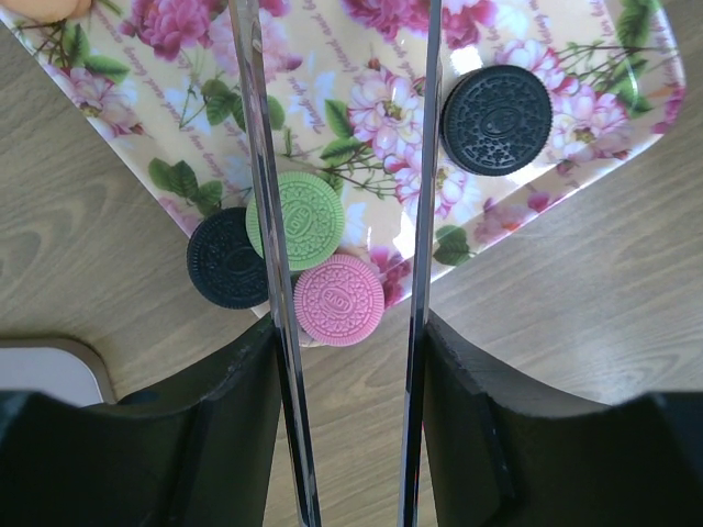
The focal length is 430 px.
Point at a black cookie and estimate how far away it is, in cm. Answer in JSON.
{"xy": [497, 114], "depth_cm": 18.0}
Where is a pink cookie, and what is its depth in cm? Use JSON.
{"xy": [337, 293], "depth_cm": 20.7}
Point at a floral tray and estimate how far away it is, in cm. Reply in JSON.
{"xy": [147, 68], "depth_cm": 18.3}
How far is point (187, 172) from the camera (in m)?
0.199
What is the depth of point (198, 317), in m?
0.231
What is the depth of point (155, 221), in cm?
21.1
